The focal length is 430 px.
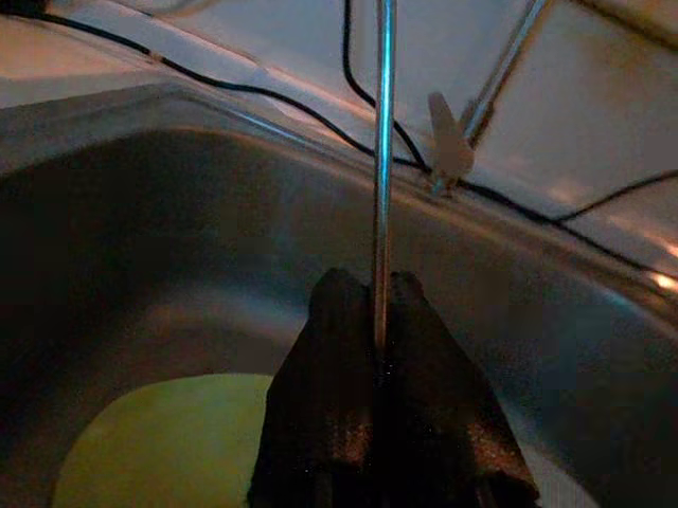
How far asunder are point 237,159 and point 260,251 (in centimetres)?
8.7

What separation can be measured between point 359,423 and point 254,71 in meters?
0.42

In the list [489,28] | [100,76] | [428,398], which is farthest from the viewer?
[489,28]

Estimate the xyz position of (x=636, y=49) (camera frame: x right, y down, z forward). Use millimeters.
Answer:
(273, -182, 386)

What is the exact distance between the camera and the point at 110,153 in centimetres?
24.5

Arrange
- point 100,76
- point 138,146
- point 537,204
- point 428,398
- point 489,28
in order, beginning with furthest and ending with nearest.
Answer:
point 537,204 → point 489,28 → point 100,76 → point 138,146 → point 428,398

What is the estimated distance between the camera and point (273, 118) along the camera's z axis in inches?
15.81

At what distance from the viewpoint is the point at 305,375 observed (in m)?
0.06

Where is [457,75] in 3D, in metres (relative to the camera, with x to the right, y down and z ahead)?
(0.115, -0.167, 0.409)

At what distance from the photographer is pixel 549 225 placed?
456 mm

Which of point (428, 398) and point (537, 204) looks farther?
point (537, 204)

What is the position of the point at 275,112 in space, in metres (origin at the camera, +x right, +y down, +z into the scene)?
(-0.062, -0.134, 0.418)

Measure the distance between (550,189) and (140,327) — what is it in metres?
0.42

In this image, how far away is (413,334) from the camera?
0.233 feet

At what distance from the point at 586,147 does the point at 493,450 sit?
0.46 metres

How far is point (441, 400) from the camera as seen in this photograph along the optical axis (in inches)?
2.37

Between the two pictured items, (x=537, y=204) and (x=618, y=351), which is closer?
(x=618, y=351)

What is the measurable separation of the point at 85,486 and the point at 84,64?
30.3cm

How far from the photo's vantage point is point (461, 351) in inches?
2.79

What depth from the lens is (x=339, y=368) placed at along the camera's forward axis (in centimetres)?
6.4

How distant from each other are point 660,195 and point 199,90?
1.583 feet

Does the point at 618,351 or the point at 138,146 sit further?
the point at 618,351

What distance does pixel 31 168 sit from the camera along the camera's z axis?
188mm
